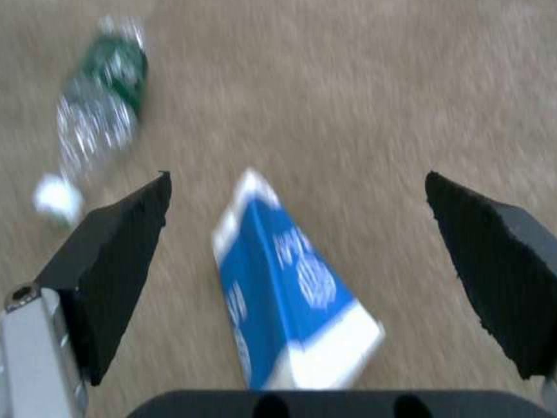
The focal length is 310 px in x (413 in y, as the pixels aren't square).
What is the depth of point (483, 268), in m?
0.09
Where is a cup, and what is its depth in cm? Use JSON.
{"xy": [287, 275], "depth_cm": 21.0}
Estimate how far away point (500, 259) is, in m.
0.09
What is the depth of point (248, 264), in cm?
22.7
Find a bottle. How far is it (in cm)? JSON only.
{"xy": [98, 106], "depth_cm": 30.0}
